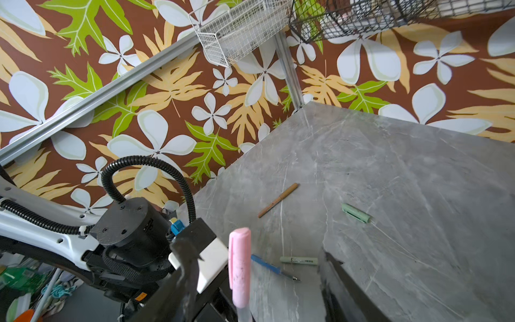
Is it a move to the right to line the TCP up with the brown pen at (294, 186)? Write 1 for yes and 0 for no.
1
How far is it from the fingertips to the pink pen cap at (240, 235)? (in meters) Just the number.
0.028
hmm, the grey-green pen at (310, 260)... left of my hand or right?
right
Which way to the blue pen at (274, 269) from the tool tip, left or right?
right
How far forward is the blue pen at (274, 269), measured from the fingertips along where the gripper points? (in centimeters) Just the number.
18.0
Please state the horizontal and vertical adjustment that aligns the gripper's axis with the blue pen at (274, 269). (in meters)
0.039 right, then 0.272 down
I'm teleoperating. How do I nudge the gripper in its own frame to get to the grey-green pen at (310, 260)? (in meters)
0.108 right, then 0.242 down, then 0.175 forward
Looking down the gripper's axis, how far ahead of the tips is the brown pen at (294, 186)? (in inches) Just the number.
14.1
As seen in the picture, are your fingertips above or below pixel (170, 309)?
above
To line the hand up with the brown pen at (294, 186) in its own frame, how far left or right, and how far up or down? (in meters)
0.108 right, then 0.200 down
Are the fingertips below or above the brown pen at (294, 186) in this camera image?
below
